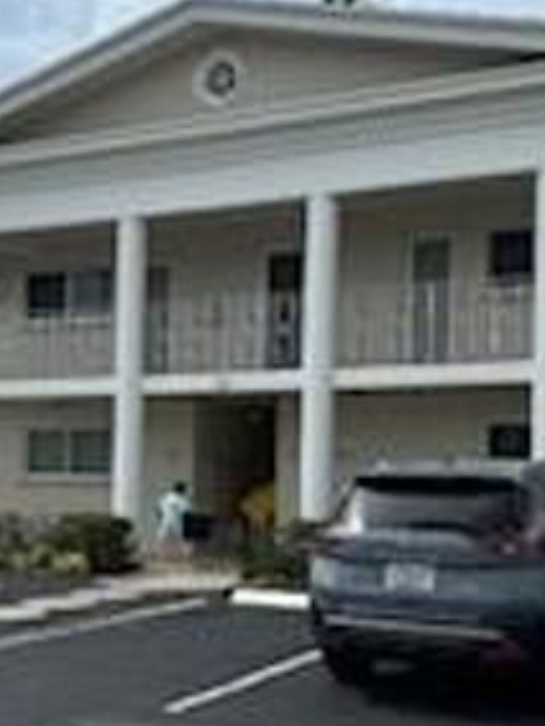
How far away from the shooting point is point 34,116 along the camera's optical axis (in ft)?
92.7

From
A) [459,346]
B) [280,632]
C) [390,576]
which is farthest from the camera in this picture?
[459,346]

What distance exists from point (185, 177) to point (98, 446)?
18.1 ft

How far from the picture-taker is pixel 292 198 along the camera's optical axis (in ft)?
83.3

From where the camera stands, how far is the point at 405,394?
26.7m

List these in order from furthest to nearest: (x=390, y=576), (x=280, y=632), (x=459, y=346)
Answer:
(x=459, y=346), (x=280, y=632), (x=390, y=576)

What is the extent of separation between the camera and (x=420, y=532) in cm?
1316

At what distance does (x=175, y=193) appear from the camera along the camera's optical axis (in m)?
26.5

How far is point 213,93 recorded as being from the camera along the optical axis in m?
26.6

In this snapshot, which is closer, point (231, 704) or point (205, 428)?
point (231, 704)

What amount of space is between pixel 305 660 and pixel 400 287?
11.6 m

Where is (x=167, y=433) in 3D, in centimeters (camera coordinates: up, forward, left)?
(-115, 2912, 171)

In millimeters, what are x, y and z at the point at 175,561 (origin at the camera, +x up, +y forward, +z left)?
(-2926, 26269, 1431)

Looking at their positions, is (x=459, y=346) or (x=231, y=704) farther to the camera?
(x=459, y=346)

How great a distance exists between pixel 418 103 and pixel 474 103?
780 millimetres

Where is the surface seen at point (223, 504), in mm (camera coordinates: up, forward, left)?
(-2325, 29238, 793)

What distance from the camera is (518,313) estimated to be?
25.1 metres

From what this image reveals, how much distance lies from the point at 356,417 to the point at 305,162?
418 cm

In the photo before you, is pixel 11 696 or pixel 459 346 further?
pixel 459 346

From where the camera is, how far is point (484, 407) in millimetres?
26169

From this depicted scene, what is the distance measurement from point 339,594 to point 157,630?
4698 mm

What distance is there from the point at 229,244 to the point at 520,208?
5072mm

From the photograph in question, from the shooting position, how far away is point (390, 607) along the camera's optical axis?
517 inches
